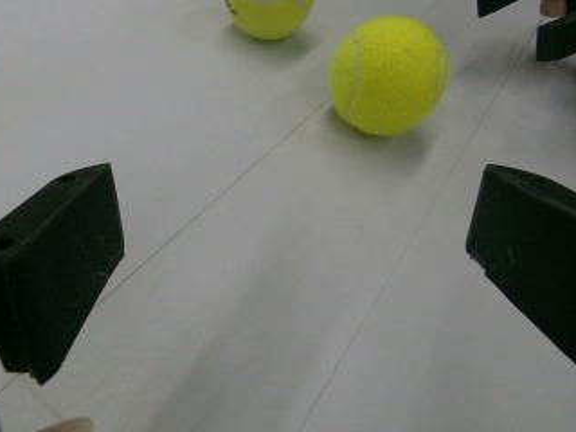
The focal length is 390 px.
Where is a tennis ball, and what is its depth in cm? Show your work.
Position in the image: (387, 76)
Endpoints: (330, 75), (447, 75)
Apparent size = 447 − 330 = 117 px
Actual size ≈ 6.3 cm
Depth = focal length × actual size / apparent size = 390 × 6.3 / 117 = 21.0 cm
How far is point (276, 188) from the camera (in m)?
0.21
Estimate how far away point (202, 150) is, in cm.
22.1
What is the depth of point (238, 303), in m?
0.17
